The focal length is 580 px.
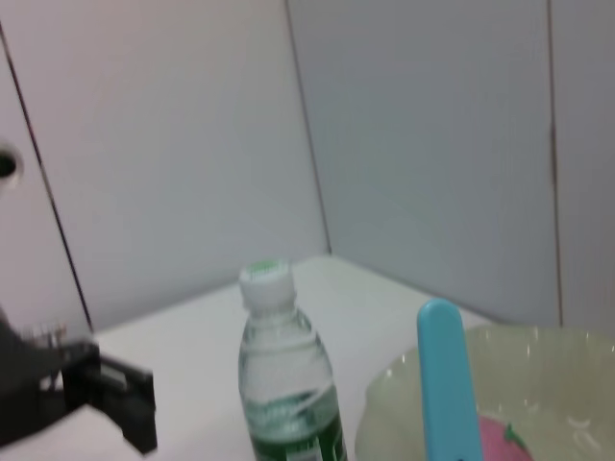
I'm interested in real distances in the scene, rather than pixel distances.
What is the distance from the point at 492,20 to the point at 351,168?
295 millimetres

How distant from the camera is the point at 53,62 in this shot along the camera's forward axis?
2.268 ft

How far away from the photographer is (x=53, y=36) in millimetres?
685

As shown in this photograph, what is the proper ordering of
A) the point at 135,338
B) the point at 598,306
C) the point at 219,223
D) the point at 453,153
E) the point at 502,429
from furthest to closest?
the point at 219,223, the point at 135,338, the point at 453,153, the point at 598,306, the point at 502,429

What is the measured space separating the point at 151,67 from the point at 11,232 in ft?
0.869

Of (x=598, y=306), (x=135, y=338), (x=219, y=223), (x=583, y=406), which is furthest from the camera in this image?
(x=219, y=223)

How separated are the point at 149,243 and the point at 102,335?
0.435ft

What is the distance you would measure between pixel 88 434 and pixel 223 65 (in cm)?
47.2

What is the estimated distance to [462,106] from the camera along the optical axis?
559 mm

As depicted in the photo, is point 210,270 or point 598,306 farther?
point 210,270

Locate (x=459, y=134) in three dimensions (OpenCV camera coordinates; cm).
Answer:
(14.3, -9.5, 57.3)

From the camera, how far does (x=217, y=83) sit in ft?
2.518

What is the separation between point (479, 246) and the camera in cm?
59.6

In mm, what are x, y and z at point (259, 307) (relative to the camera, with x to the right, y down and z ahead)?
(-31, 44, 335)

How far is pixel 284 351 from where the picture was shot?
34.1 centimetres

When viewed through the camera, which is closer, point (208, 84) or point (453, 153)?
point (453, 153)

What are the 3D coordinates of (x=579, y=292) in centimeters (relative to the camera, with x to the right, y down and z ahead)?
(22.8, 5.2, 50.4)

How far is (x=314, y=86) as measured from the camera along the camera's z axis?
78.1cm

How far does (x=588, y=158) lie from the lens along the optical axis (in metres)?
0.461

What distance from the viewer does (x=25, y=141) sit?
69.9 centimetres

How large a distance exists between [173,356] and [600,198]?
0.454m

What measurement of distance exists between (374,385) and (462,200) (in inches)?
9.62

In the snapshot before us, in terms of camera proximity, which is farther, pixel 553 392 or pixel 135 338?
pixel 135 338
